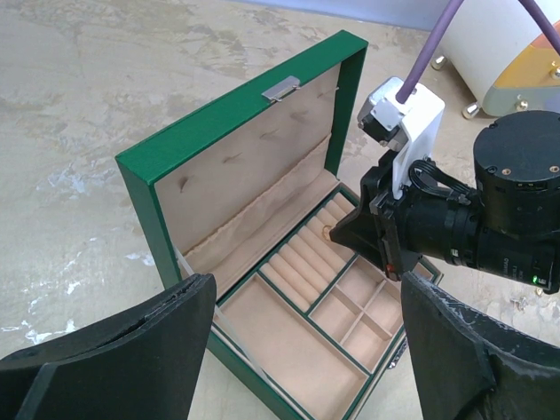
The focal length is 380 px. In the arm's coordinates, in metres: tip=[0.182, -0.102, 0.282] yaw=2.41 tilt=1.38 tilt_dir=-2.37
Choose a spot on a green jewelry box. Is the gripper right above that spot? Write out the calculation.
Green jewelry box: pixel (241, 199)
Spot straight below the gripper: (224, 378)
Gap right in the picture ≈ -0.017 m (as if seen from straight overhead; perspective puts the point's pixel right of the landing spot)
Gap up in the picture ≈ 0.128 m
Picture right, in the arm's axes = (cos(yaw), sin(yaw)) = (cos(2.41), sin(2.41)) = (-0.744, 0.668)
Picture up, in the arm's axes = (-sin(yaw), cos(yaw)) = (-0.668, -0.744)
Move = gap right * picture right + gap up * picture up = -0.017 * (-0.744, 0.668) + 0.128 * (-0.668, -0.744) = (-0.073, -0.107) m
Target = tip + move = (0.182, -0.102) + (-0.073, -0.107) = (0.109, -0.209) m
Length of the move = sqrt((-0.073)^2 + (-0.107)^2) = 0.130 m
Lined up (within 0.02 m)? 0.130 >= 0.02, so no
